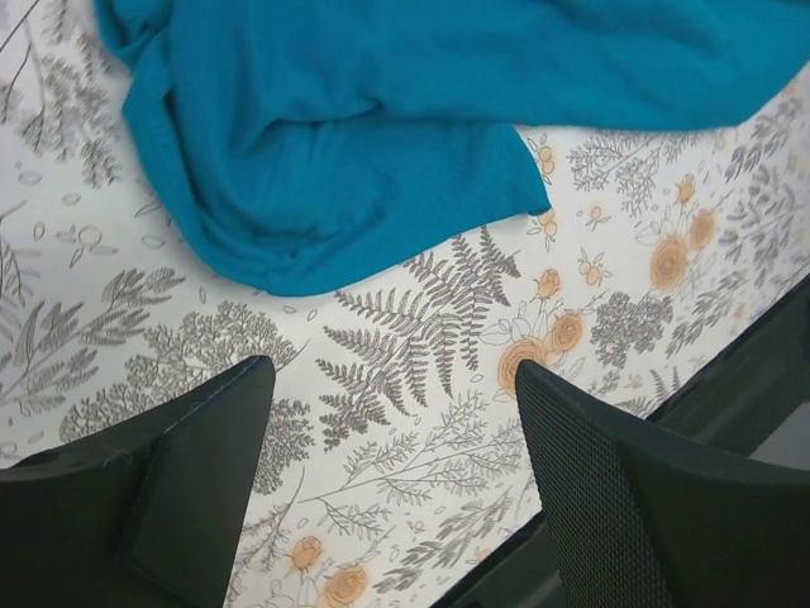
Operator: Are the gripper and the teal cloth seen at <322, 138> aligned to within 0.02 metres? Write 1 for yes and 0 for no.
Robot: 0
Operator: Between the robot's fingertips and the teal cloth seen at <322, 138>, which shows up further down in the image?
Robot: the robot's fingertips
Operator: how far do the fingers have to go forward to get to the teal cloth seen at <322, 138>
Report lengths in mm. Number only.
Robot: 118
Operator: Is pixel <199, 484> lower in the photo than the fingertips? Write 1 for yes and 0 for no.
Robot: 1
